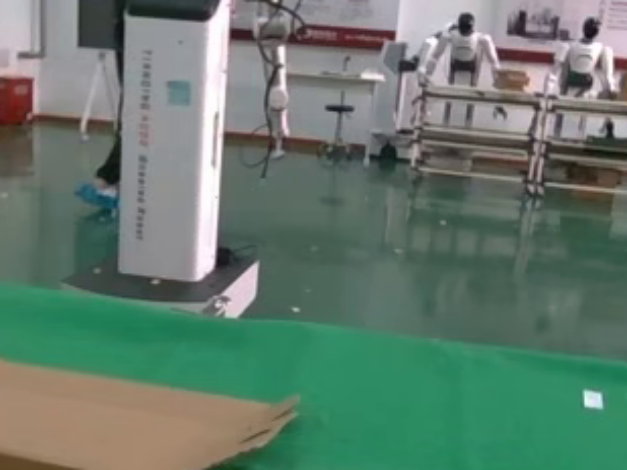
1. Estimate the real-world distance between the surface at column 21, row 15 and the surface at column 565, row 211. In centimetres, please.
491.9 cm
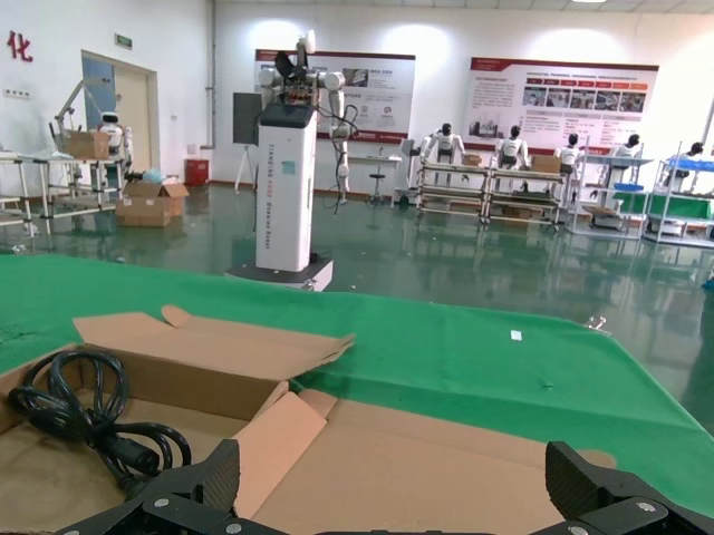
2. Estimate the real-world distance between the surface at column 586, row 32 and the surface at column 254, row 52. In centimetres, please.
483.3 cm
